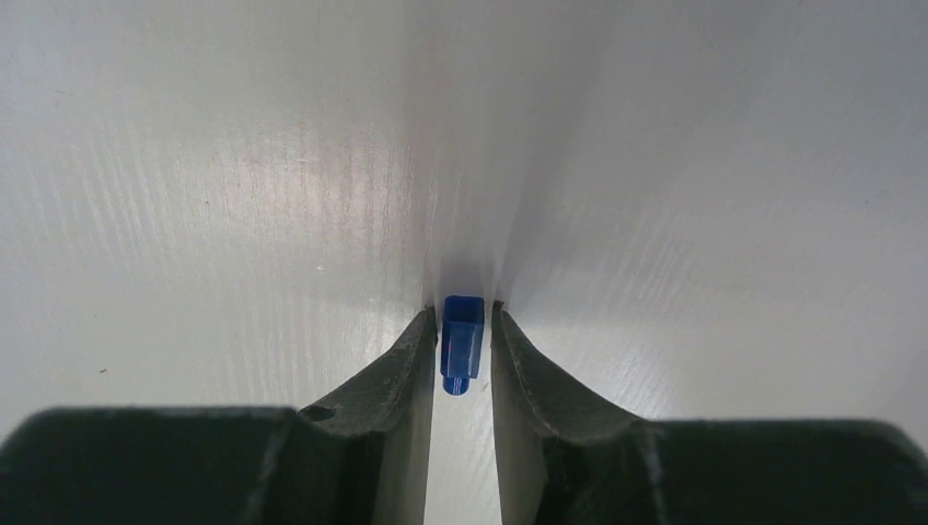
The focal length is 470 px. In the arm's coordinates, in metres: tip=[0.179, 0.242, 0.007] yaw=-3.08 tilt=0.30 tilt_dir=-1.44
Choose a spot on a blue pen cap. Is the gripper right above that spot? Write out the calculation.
Blue pen cap: at (462, 316)
Where the gripper would land: (463, 316)
Offset right in the picture ~ 0.000 m
Offset up in the picture ~ 0.004 m
Picture right, in the arm's axes = (cos(yaw), sin(yaw)) = (cos(-3.08), sin(-3.08)) = (-0.998, -0.062)
Picture up, in the arm's axes = (-sin(yaw), cos(yaw)) = (0.062, -0.998)
Move = offset right * picture right + offset up * picture up = 0.000 * (-0.998, -0.062) + 0.004 * (0.062, -0.998) = (0.000, -0.004) m
Goal = tip + move = (0.179, 0.242) + (0.000, -0.004) = (0.179, 0.238) m
Length of the move = sqrt(0.000**2 + (-0.004)**2) = 0.004 m
Lined up (within 0.02 m)? 0.004 < 0.02, so yes
